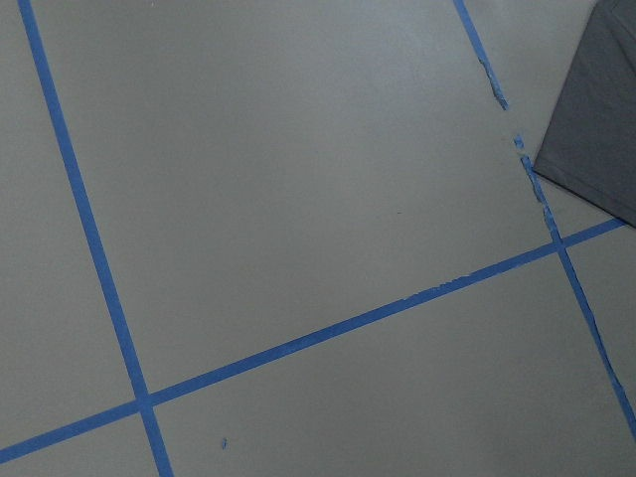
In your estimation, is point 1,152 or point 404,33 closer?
point 1,152

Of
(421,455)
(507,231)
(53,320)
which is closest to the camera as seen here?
(53,320)

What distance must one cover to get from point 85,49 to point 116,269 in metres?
0.199

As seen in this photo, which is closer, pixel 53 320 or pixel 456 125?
pixel 53 320

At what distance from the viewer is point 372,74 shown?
1.472ft

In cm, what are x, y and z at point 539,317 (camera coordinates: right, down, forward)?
(20.8, 7.2, 43.7)

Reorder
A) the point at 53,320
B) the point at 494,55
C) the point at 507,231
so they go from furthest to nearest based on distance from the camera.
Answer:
the point at 494,55 → the point at 507,231 → the point at 53,320

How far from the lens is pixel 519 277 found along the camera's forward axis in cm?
44.0

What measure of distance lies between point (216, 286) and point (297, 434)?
14.2 centimetres

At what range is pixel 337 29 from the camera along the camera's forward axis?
450mm

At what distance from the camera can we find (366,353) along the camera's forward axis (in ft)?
1.331

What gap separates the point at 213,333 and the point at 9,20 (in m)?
0.326

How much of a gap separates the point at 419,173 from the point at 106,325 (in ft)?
1.006

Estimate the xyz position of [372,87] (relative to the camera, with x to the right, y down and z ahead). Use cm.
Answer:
(5.2, -14.8, 44.6)

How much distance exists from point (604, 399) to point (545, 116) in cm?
28.2

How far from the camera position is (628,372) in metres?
0.442

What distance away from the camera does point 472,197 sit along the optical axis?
445mm

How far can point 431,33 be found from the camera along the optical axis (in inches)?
18.37

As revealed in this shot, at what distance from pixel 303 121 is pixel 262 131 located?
39 millimetres

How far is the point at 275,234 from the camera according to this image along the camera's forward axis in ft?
1.343

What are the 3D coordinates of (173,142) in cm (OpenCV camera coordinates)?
(-12.8, -8.7, 40.7)

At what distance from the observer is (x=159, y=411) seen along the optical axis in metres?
0.372

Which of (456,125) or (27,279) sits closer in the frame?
(27,279)
